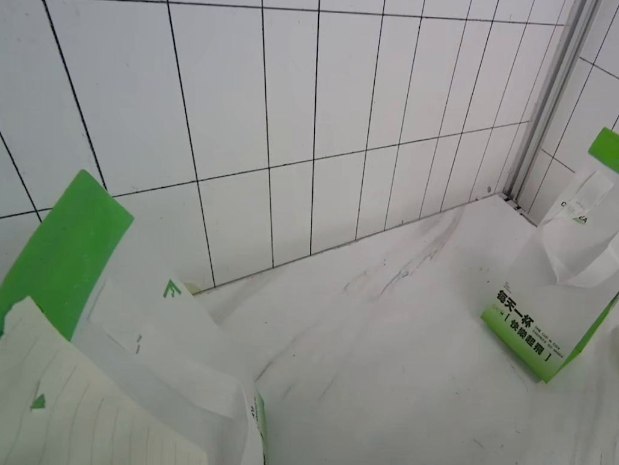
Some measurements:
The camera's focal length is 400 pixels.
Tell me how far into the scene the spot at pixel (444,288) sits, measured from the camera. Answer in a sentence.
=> The distance between the lens and the spot at pixel (444,288) is 55 centimeters.
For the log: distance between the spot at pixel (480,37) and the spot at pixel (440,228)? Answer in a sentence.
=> The actual distance between the spot at pixel (480,37) and the spot at pixel (440,228) is close to 28 centimeters.
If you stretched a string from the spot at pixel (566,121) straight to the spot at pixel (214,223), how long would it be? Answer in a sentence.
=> The distance from the spot at pixel (566,121) to the spot at pixel (214,223) is 61 centimeters.
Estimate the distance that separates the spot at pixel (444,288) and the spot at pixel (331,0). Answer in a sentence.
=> The vector from the spot at pixel (444,288) to the spot at pixel (331,0) has a length of 36 centimeters.
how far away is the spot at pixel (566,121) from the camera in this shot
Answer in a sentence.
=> The spot at pixel (566,121) is at a depth of 66 centimeters.
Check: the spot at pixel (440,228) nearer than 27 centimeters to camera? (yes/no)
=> No.
